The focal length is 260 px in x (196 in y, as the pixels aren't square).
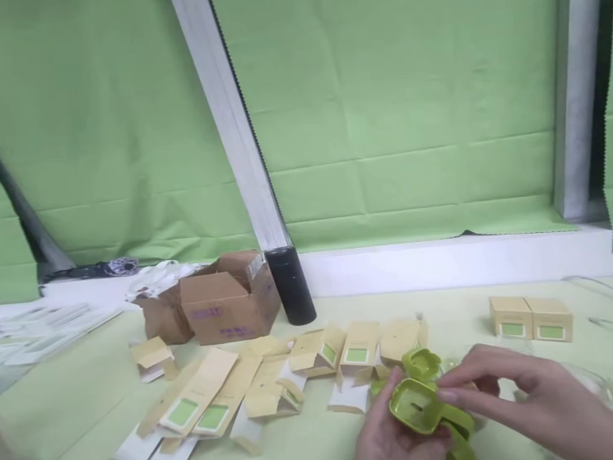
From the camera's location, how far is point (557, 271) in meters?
0.58

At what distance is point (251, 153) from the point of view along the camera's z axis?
666 mm

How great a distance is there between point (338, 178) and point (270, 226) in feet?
0.82

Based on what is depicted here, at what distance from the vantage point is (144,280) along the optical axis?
65.8 centimetres

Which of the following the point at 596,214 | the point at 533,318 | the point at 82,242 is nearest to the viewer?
the point at 533,318

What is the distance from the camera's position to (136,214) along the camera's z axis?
87.2 centimetres

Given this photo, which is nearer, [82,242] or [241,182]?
[241,182]

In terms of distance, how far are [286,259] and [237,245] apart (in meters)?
0.36

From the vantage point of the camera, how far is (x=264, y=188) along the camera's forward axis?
0.70 m

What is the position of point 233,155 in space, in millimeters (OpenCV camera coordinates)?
(-181, -250, 680)

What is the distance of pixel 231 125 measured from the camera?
2.135 ft

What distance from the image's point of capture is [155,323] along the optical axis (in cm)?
62.6

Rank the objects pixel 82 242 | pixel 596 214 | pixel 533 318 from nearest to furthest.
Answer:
pixel 533 318 < pixel 596 214 < pixel 82 242

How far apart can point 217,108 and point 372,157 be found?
1.311 feet

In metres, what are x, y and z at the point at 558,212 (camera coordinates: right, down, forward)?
(0.628, -0.057, 0.593)

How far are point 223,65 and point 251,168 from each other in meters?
0.30

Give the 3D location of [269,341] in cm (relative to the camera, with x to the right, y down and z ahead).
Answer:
(-6.4, 26.5, 48.8)

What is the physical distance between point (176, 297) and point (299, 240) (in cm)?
34.7

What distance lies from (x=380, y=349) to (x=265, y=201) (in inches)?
20.08

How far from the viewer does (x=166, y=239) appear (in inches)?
35.40

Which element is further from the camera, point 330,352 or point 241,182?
point 241,182

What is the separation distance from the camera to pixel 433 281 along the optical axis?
669 millimetres
